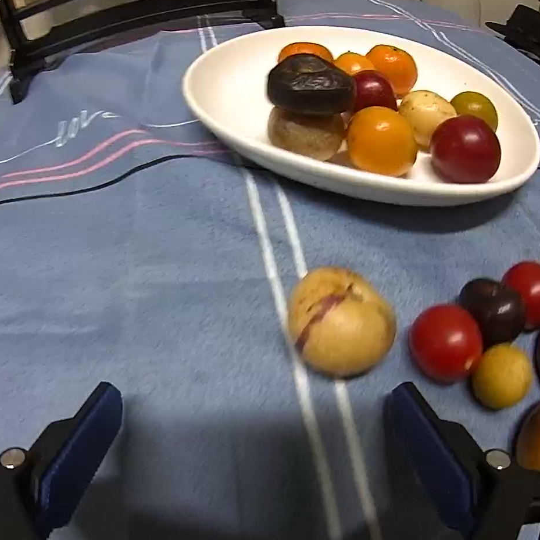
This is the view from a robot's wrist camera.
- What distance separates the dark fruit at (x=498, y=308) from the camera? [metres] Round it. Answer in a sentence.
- From the viewpoint of this photo, the dark fruit at (x=498, y=308) is 0.11 metres away.
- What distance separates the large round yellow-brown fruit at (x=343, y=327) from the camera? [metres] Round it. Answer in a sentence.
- From the viewpoint of this photo, the large round yellow-brown fruit at (x=343, y=327) is 0.11 metres away.
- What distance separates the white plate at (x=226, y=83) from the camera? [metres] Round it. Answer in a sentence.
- From the viewpoint of this photo, the white plate at (x=226, y=83) is 0.24 metres away.
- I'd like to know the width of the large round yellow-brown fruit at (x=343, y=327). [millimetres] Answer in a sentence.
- Width-wise, the large round yellow-brown fruit at (x=343, y=327) comes in at 38 millimetres.
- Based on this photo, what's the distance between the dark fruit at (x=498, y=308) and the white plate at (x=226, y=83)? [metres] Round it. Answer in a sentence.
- Taking depth into account, the dark fruit at (x=498, y=308) and the white plate at (x=226, y=83) are 0.23 metres apart.
